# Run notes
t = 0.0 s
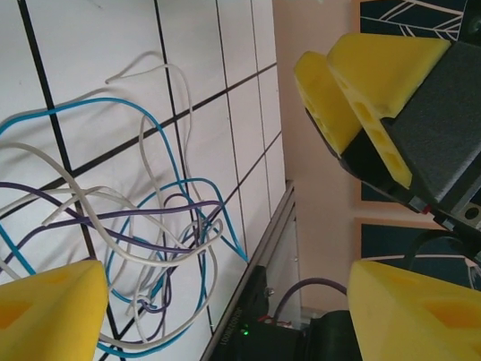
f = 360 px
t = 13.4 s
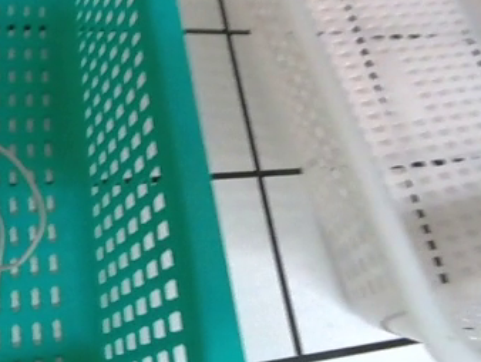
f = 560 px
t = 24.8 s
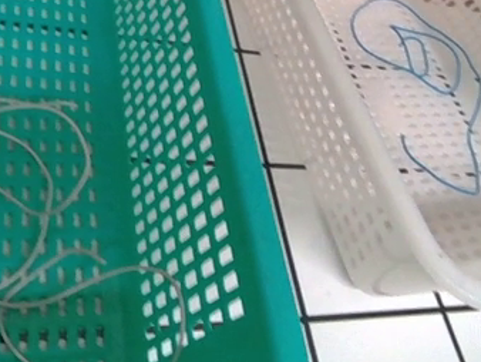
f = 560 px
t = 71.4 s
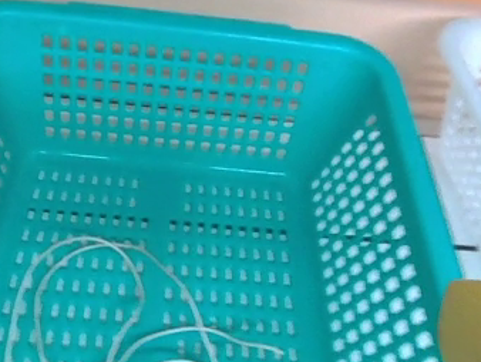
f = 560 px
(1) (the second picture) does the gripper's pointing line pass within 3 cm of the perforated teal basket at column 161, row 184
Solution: No.
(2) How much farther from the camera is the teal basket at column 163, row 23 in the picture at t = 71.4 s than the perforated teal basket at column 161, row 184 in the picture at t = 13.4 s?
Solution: 13.3 cm.
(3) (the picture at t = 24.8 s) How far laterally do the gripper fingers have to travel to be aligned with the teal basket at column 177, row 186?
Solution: 1.4 cm to the left.
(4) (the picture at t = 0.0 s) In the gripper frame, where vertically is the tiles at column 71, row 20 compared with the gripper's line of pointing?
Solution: 5.2 cm up.
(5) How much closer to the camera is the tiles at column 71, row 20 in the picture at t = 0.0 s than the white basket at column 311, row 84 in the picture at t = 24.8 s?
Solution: 17.4 cm.
